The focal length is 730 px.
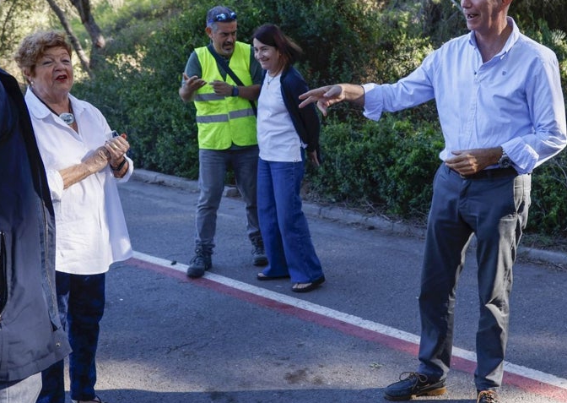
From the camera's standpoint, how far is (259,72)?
6295 mm

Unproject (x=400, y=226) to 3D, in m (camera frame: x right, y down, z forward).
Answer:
(1.22, 0.26, 7.59)

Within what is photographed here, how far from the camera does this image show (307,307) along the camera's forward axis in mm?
5515

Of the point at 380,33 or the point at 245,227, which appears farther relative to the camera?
the point at 380,33

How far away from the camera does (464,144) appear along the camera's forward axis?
3610mm

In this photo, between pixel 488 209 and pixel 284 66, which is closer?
pixel 488 209

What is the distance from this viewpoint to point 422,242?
7.21m

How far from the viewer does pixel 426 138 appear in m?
7.82

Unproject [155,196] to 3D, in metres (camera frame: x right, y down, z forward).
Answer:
(-1.69, -0.08, 10.09)

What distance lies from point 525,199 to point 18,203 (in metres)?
2.37

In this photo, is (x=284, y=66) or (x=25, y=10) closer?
(x=284, y=66)

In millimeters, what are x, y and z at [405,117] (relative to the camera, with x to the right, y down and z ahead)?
(1672, -1147, 9923)

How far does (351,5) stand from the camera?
10564 millimetres

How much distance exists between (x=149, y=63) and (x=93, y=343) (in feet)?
29.2

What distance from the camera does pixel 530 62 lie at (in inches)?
134

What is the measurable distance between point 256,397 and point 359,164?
14.7 ft

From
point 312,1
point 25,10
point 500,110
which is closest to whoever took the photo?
point 500,110

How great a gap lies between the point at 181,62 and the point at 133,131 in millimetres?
1669

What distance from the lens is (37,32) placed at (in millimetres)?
3815

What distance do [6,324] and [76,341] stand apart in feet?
5.67

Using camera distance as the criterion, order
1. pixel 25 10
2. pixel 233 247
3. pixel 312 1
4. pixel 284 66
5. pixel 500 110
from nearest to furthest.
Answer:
pixel 500 110 < pixel 284 66 < pixel 233 247 < pixel 312 1 < pixel 25 10

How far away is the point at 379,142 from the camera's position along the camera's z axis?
8.12 meters

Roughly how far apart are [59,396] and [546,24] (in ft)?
45.3
